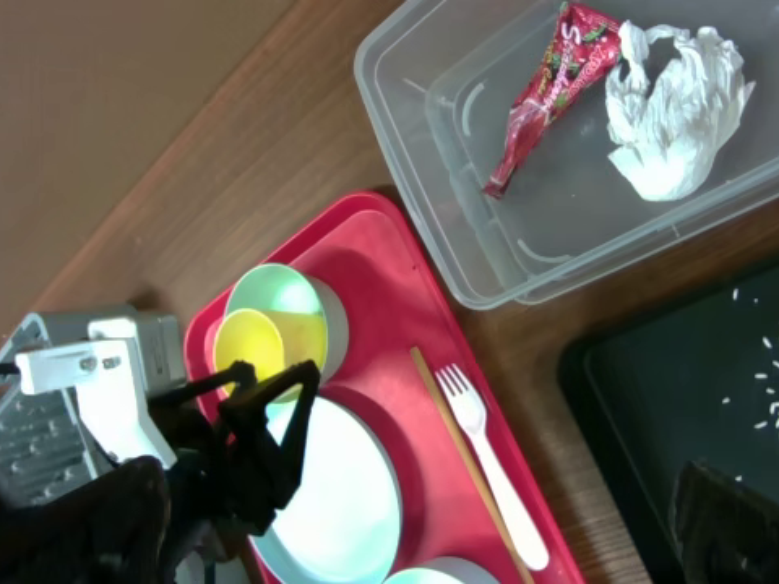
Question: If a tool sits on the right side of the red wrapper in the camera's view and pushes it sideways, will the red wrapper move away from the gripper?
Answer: no

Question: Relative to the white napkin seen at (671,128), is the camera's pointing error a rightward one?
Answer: no

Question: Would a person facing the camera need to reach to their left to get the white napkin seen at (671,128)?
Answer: yes

